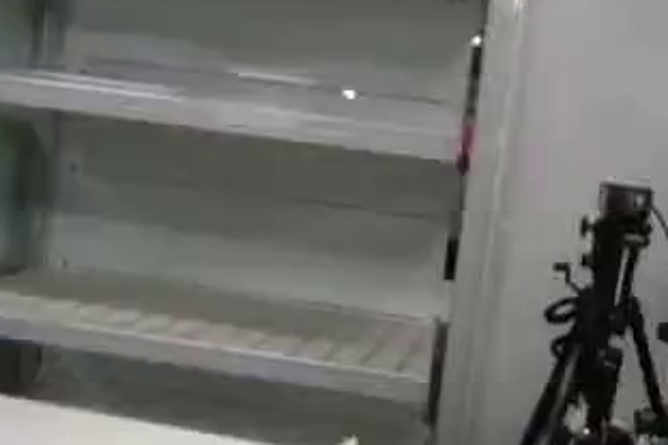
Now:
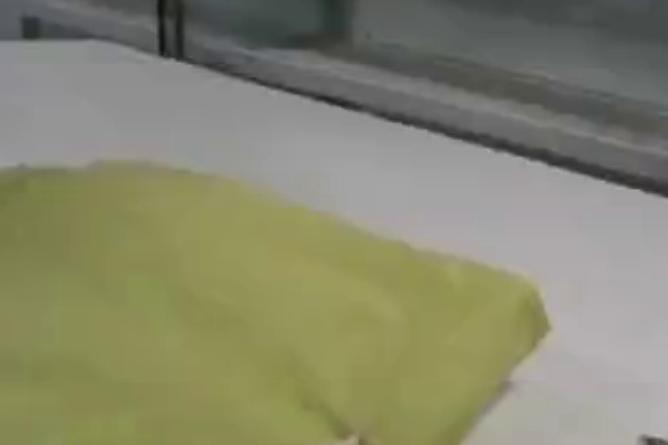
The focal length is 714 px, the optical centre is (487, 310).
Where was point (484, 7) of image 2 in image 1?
[184, 229]
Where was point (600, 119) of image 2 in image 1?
[299, 332]
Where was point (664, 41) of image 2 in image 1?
[359, 253]
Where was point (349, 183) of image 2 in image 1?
out of view
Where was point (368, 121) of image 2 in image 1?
out of view
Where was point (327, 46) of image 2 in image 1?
[13, 274]
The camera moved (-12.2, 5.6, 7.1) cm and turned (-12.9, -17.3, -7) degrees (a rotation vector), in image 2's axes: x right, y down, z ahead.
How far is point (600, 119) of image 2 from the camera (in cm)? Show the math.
In image 1: (299, 332)
Lens distortion: small
With the camera's turn undone = (299, 332) rotated by (12.9, 17.3, 7) degrees = (526, 161)
Disparity in x = 526 - 600 = -74 px
Pixels from centre = 526 - 487 = 39 px
Depth = (focal length * move right - pixels from centre * move ahead) / disparity = (714 * (-12.2) - 39 * 7.1) / (-74) = (-8710.8 - 276.9) / (-74) = -8987.7 / (-74) = 121.5 cm
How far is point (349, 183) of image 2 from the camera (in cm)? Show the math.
In image 1: out of view, so can't triangulate
Depth by eye: about 48.6 cm
